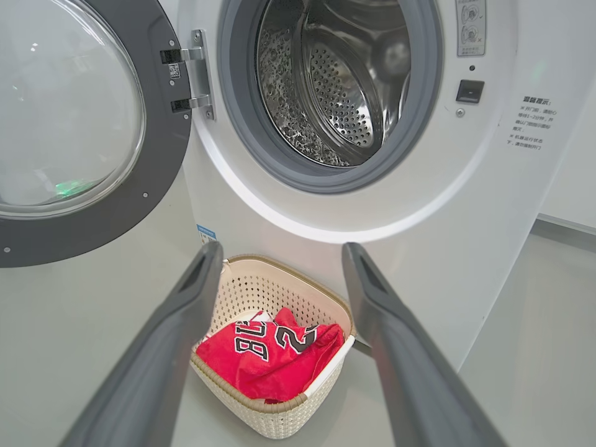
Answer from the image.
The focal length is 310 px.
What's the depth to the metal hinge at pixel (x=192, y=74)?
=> 0.497 m
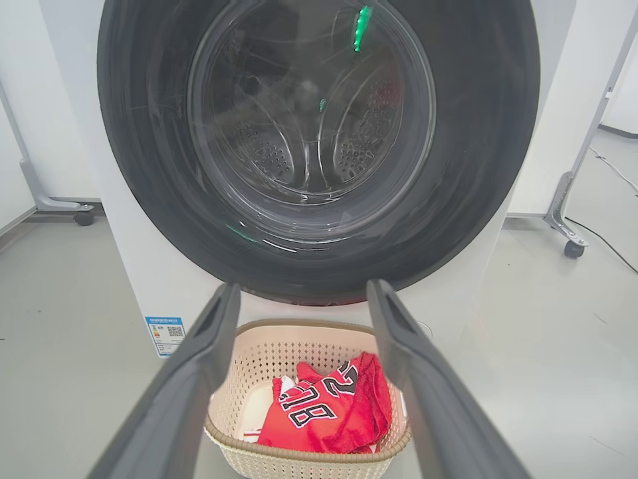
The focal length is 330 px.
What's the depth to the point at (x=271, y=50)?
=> 0.418 m
